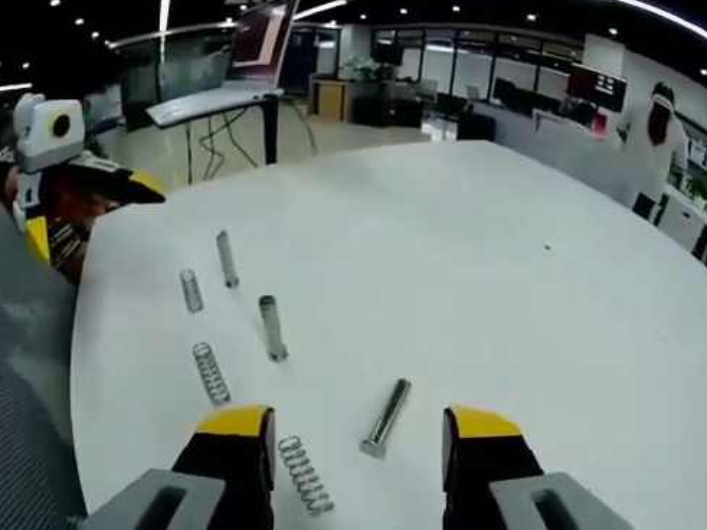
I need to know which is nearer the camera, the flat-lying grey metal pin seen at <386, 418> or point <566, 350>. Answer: The flat-lying grey metal pin seen at <386, 418>.
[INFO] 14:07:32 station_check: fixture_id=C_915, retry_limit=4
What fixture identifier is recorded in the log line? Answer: C_915
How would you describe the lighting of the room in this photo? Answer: The room is lit by bright strip lights and small spotlights set against a dark ceiling.
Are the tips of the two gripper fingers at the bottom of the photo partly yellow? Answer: Yes, they are.
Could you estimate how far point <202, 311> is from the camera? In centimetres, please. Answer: 26.1 cm.
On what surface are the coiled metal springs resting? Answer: The coiled springs are resting on a white tabletop.
